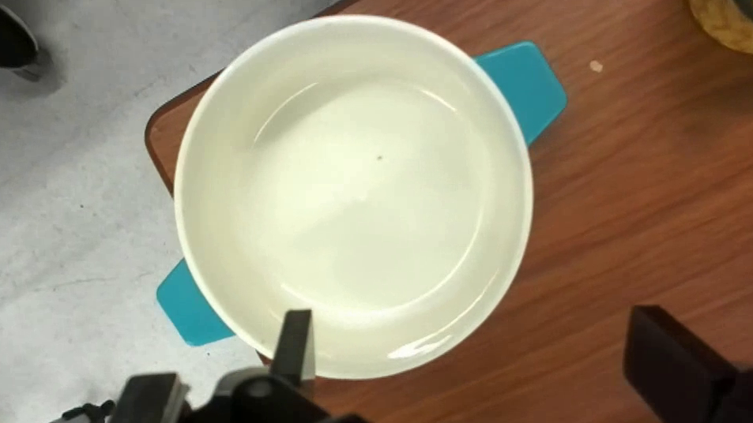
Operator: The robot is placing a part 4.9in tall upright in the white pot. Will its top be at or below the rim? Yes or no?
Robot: No
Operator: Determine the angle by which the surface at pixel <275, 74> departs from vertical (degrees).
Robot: About 7°
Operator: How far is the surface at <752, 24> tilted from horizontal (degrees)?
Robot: About 85°
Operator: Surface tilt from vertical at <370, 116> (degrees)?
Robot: About 86°
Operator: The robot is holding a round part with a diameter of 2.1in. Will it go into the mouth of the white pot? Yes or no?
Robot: Yes
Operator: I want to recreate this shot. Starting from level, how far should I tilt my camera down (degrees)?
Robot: About 85°
